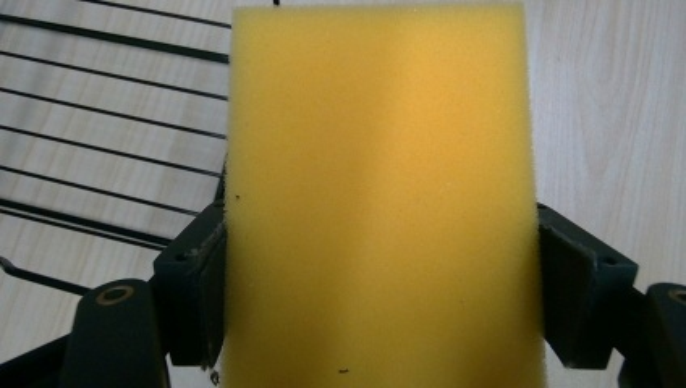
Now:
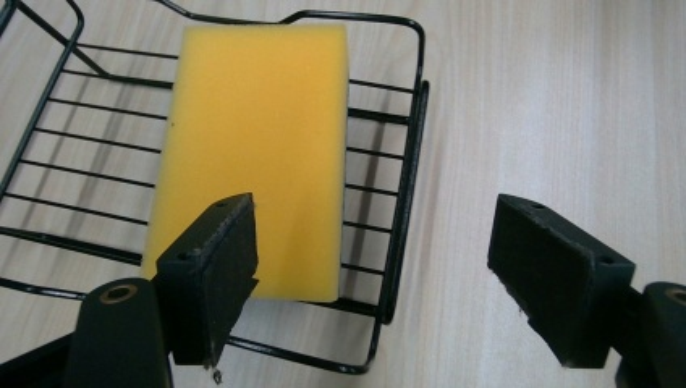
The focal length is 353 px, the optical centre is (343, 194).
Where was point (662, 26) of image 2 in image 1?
out of view
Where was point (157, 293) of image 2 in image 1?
on the gripper
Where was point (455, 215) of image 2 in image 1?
hidden
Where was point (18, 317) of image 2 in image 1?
out of view
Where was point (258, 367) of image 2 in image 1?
hidden
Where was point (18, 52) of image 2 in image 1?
out of view
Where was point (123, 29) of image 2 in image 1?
out of view
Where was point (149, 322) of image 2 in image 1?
on the gripper
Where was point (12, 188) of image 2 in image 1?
out of view
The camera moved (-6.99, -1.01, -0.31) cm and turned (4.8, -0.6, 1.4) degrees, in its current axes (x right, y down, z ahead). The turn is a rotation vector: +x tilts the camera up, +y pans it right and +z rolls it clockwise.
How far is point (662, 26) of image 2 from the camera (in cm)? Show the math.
In image 1: out of view, so can't triangulate
Depth ~ 20.8 cm
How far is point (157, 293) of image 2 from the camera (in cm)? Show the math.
In image 1: it moves with the camera, so can't triangulate
Depth ~ 6.5 cm
